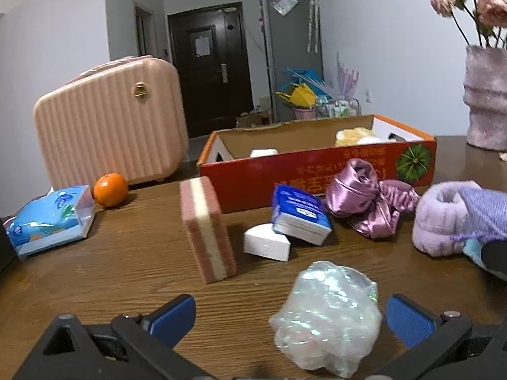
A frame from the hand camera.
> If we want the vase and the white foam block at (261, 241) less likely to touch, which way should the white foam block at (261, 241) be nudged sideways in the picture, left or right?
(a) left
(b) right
(a) left
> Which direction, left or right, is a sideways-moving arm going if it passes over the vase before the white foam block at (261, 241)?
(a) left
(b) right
(a) left
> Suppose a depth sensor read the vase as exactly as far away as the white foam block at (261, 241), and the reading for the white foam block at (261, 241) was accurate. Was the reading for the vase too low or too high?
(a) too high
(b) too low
(b) too low
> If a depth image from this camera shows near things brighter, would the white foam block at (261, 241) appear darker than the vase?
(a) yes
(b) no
(b) no
